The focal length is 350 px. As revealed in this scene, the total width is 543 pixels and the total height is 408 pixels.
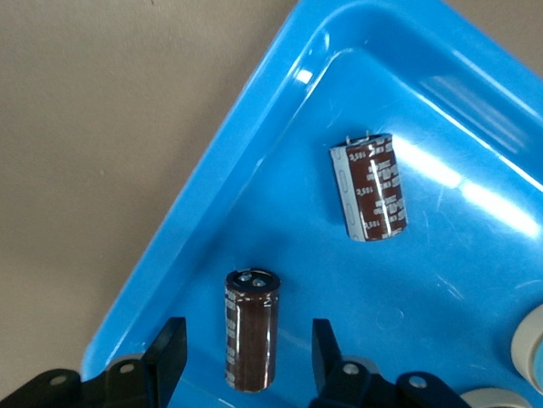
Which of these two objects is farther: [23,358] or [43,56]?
[23,358]

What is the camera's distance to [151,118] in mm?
185

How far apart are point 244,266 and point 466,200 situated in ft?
0.413

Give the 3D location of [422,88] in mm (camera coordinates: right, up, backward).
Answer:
(74, 56, -174)

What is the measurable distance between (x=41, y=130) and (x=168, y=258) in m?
0.101

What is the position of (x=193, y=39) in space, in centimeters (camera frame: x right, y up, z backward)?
(-3.8, 8.1, -17.5)

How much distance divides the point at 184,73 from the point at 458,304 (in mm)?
198

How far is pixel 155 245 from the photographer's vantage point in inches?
6.58

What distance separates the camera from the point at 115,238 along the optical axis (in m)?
0.201

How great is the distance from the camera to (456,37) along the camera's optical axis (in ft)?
0.470

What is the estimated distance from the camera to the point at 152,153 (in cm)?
18.9

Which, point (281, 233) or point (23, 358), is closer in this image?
point (281, 233)

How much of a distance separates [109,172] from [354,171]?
13.0 centimetres

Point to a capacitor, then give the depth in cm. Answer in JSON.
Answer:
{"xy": [249, 329], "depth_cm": 17.2}

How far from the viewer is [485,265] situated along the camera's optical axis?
0.196 metres

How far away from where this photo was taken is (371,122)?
17.9 cm

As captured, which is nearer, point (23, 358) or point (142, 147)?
point (142, 147)

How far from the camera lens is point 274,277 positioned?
0.189m
